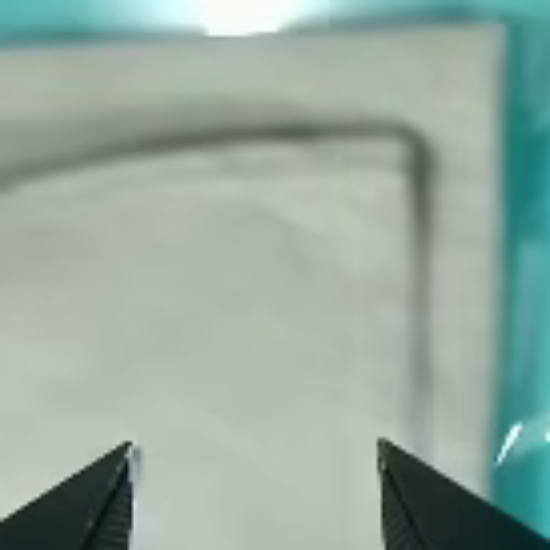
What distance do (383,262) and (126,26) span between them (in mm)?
90

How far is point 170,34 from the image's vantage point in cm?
23.7

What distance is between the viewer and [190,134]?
24.4cm

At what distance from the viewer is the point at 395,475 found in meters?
0.148

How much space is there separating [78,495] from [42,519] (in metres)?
0.010

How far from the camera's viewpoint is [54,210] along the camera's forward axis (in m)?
0.263

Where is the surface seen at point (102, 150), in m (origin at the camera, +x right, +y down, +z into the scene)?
(-0.047, -0.034, 0.252)

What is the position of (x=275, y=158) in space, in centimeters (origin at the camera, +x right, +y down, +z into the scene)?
(0.0, -3.0, 24.0)

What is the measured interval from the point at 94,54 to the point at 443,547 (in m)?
0.169

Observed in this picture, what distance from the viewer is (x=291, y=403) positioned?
0.264 m

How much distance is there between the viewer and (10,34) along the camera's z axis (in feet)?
0.822

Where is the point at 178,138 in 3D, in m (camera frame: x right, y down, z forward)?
(-0.026, -0.036, 0.245)

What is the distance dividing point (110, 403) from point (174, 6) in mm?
121

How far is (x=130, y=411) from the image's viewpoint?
28.2 centimetres

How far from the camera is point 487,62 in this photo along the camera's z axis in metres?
0.217

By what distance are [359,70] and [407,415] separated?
0.093m

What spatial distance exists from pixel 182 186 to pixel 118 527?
120 millimetres

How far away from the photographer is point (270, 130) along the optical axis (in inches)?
9.35
